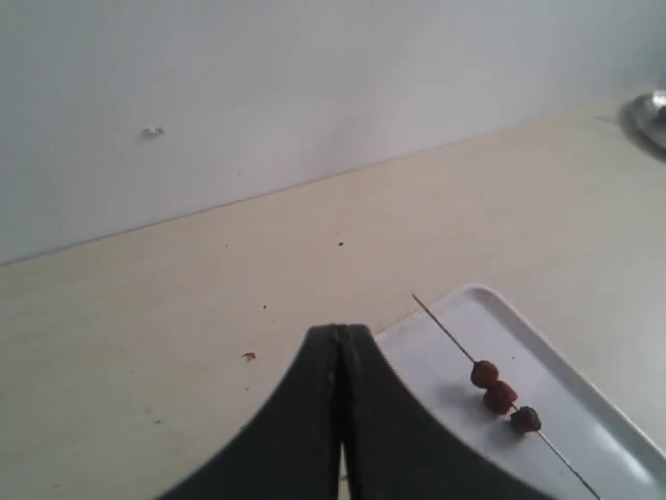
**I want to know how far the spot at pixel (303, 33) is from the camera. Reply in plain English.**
50.0 cm or so.

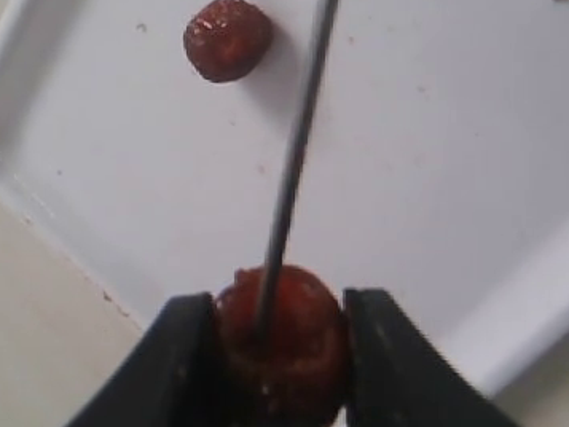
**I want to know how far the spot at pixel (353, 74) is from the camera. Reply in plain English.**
22.3 cm or so.

